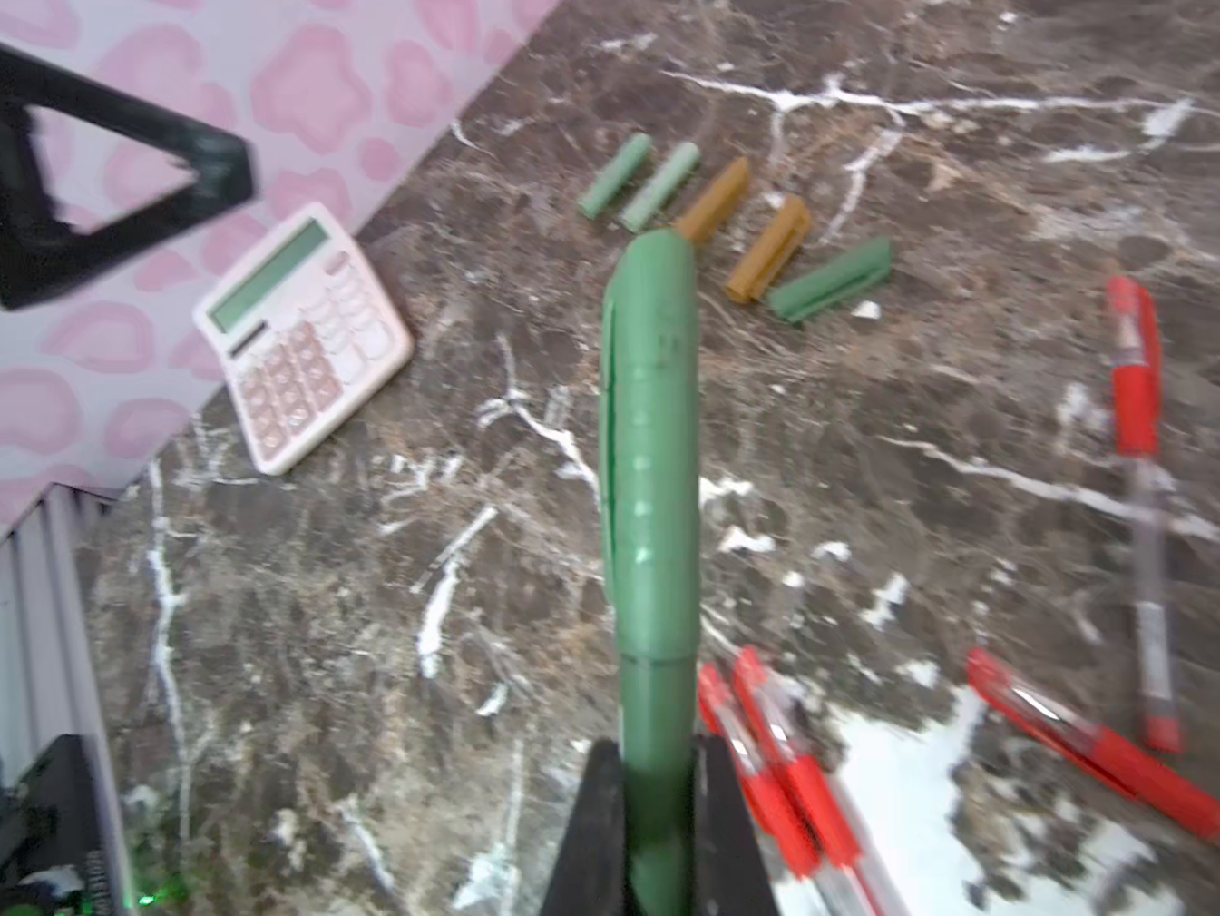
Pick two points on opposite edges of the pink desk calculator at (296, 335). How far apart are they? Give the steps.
Real span: about 12.2 cm
Opposite edges: (230, 394), (373, 268)
Span in pixels = sqrt((373 - 230)^2 + (394 - 268)^2) = 191 px
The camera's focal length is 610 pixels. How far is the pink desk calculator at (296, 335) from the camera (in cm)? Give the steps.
Distance = focal length * real span / span in pixels = 610 * 12.2 / 191 = 39.0 cm
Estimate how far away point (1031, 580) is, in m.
0.208
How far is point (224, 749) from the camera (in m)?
0.310
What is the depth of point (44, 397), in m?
0.456
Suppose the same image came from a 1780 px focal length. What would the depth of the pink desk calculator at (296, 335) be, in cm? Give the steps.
Distance = focal length * real span / span in pixels = 1780 * 12.2 / 191 = 113.7 cm
